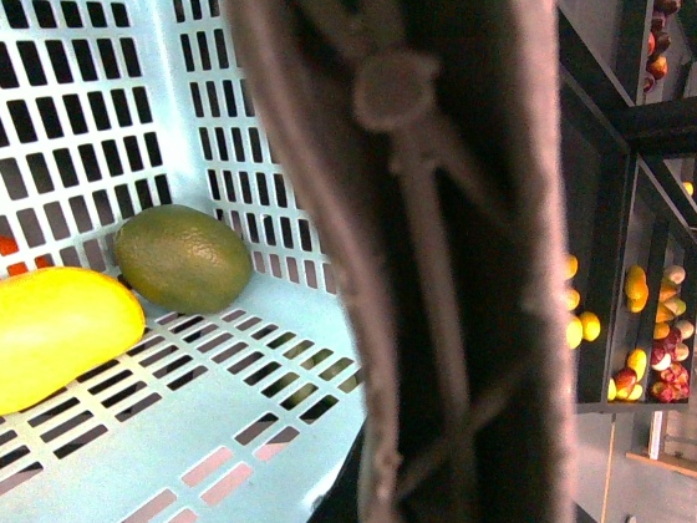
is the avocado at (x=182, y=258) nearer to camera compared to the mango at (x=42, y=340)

no

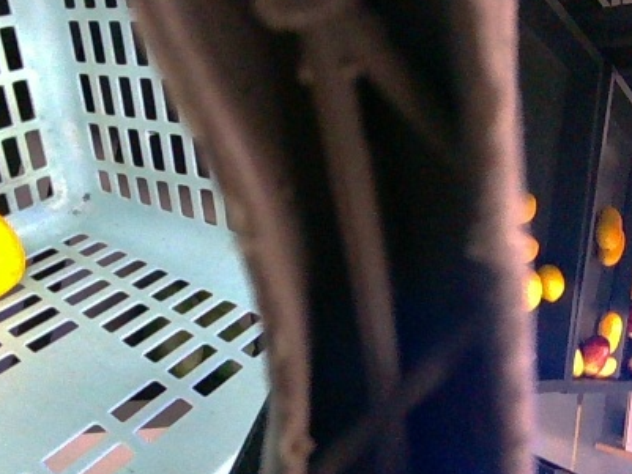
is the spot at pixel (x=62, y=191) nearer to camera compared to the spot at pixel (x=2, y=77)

no

